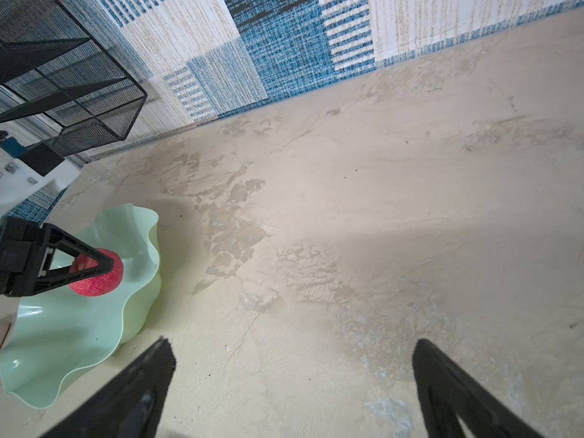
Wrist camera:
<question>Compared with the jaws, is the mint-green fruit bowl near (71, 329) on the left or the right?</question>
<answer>The mint-green fruit bowl near (71, 329)? left.</answer>
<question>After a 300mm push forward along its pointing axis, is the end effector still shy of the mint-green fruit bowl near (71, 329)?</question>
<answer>No</answer>
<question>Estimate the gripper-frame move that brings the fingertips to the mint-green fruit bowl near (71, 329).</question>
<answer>Move the gripper 301mm left, 194mm down and 178mm forward.</answer>
